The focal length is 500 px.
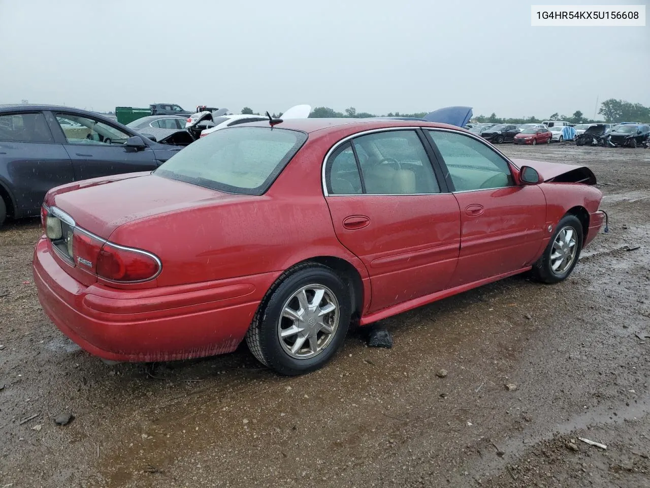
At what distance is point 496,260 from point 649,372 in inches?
48.5

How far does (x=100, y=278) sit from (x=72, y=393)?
793 millimetres

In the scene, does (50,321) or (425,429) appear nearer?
(425,429)

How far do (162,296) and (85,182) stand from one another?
1406mm

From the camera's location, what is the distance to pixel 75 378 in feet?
9.38

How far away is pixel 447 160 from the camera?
3592 millimetres

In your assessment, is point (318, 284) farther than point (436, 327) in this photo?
No

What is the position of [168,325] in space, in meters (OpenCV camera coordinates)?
(-0.75, 0.39, 2.39)

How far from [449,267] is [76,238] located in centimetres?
235

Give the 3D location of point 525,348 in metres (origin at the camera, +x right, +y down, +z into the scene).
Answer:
(1.36, 0.71, 3.39)

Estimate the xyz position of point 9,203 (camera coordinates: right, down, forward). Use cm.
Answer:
(-381, -49, 604)

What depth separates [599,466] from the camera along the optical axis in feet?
7.52

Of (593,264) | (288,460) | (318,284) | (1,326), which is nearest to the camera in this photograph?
(288,460)

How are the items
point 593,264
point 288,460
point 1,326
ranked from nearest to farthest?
1. point 288,460
2. point 1,326
3. point 593,264

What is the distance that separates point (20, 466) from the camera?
2168 millimetres

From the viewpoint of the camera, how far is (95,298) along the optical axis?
7.70ft

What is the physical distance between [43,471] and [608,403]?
2860mm

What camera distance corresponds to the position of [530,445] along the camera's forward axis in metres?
2.41

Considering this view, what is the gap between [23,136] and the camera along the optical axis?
19.7 feet

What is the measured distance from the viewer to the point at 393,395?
2.79 m

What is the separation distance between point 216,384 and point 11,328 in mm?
1665

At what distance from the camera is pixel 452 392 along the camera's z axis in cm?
284

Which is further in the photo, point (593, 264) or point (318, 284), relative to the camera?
point (593, 264)
